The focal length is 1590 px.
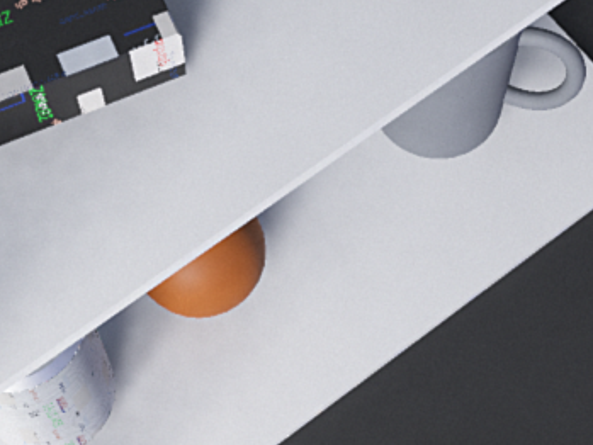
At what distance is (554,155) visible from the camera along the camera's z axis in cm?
85.2

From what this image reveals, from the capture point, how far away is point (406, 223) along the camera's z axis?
32.97 inches

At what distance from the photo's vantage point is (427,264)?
0.829 metres

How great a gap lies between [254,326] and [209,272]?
0.062m

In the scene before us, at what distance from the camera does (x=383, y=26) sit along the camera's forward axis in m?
0.533

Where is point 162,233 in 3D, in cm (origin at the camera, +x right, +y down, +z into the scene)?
(-4.2, 0.3, 50.5)

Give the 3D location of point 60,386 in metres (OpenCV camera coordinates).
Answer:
(-0.103, 0.072, 0.699)

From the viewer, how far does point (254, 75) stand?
0.526 meters

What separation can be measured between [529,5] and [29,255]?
185mm

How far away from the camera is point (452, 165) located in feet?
2.789

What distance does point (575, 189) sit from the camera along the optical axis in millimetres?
845

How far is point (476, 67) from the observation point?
757mm

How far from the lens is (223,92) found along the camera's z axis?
1.718 ft

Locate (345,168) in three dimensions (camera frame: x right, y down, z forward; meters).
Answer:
(0.026, -0.029, 0.849)
